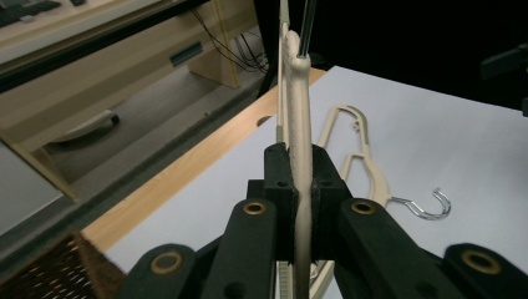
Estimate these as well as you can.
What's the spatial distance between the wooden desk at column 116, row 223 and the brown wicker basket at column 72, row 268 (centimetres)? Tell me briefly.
Best guess: 15.7 cm.
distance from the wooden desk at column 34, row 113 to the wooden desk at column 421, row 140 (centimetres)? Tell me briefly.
Roughly 140.8 cm in a straight line.
